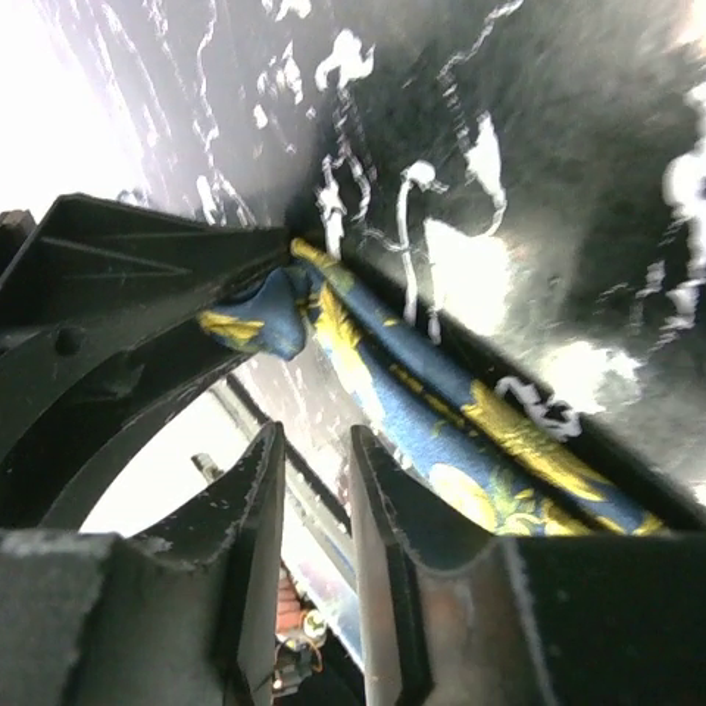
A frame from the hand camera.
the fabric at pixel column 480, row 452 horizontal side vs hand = right
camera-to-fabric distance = 14.7 cm
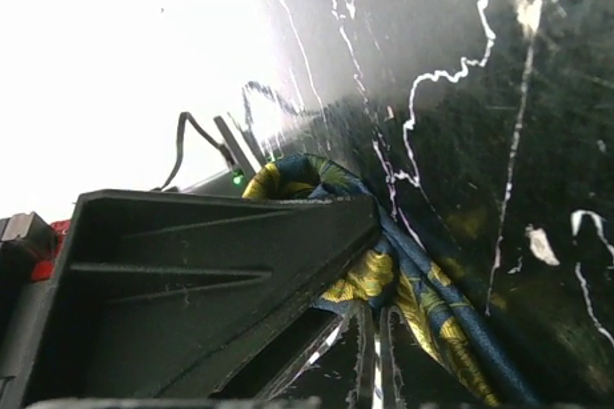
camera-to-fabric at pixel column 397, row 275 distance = 14.2 cm
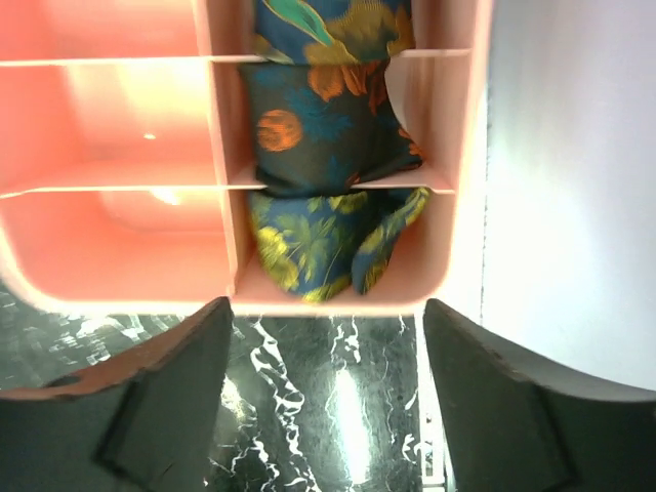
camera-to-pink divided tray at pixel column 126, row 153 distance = 26.5 cm
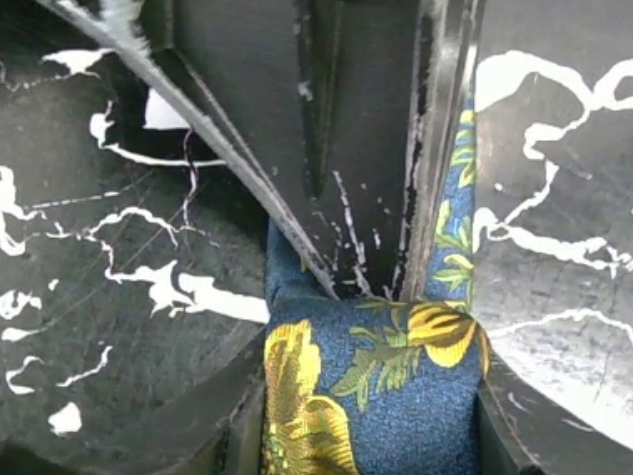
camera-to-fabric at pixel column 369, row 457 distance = 10.0 cm
